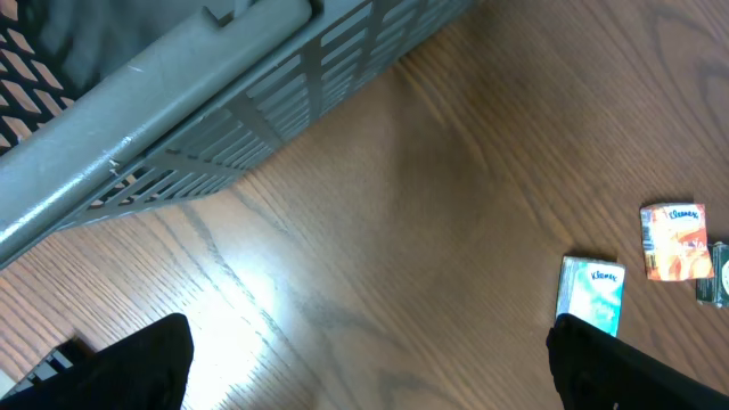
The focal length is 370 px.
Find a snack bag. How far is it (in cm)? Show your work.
Pixel: (674, 221)
Endpoints: (673, 204), (680, 279)
Apparent span = √((680 − 673)² + (279 − 204)²) = 75 px
Actual span ≈ 7.3 cm
Distance = focal length × actual span / apparent span = 370 × 7.3 / 75 = 36.0 cm
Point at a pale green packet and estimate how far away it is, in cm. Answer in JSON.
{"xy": [594, 278], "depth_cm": 34.4}
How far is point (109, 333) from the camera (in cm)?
33.2
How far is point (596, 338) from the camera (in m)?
0.076
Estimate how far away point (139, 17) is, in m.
0.325
